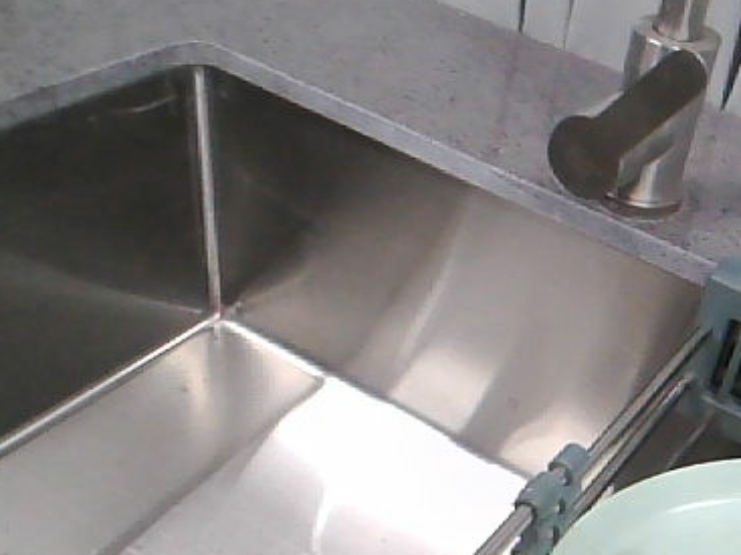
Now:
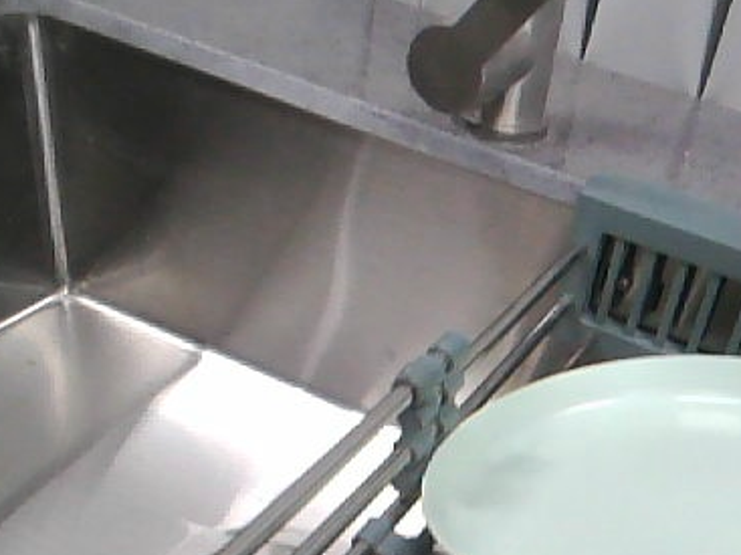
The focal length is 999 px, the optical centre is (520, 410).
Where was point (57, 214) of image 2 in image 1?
[213, 244]
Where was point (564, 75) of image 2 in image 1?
[703, 131]
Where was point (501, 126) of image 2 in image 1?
[636, 201]
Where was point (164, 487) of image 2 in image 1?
[300, 518]
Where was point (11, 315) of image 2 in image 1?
[169, 340]
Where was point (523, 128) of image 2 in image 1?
[658, 203]
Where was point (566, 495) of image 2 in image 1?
out of view
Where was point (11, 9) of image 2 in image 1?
[180, 61]
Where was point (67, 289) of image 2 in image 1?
[219, 314]
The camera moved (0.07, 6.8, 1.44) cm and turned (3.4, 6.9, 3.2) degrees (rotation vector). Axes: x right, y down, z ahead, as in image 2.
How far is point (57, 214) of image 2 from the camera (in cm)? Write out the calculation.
In image 1: (213, 244)
Lens distortion: small
Without the rotation = (213, 244) rotated by (-3.4, -6.9, -3.2) degrees = (71, 320)
Disparity in y = 320 - 214 = 106 px
Pixels from centre = 320 - 410 = -90 px
Depth = (focal length · move down - pixels from centre · move ahead) / disparity = (999 · 6.8 - (-90) · 1.44) / 106 = (6793.2 - (-129.6)) / 106 = 6922.8 / 106 = 65.3 cm
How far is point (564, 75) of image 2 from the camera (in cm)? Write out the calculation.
In image 1: (703, 131)
Lens distortion: small
Without the rotation = (703, 131) rotated by (-3.4, -6.9, -3.2) degrees = (565, 191)
Disparity in y = 191 - 75 = 116 px
Pixels from centre = 191 - 410 = -219 px
Depth = (focal length · move down - pixels from centre · move ahead) / disparity = (999 · 6.8 - (-219) · 1.44) / 116 = (6793.2 - (-315.36)) / 116 = 7108.56 / 116 = 61.3 cm
